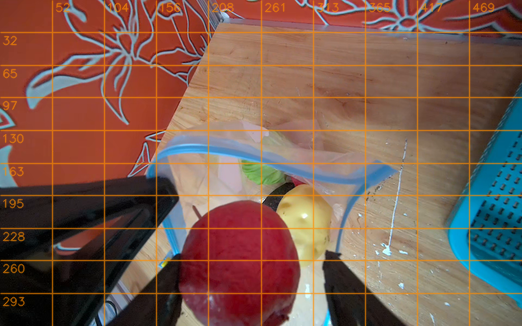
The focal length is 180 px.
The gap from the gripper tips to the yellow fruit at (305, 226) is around 5.0 inches.
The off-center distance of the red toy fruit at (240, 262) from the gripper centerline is 0.2 inches left.
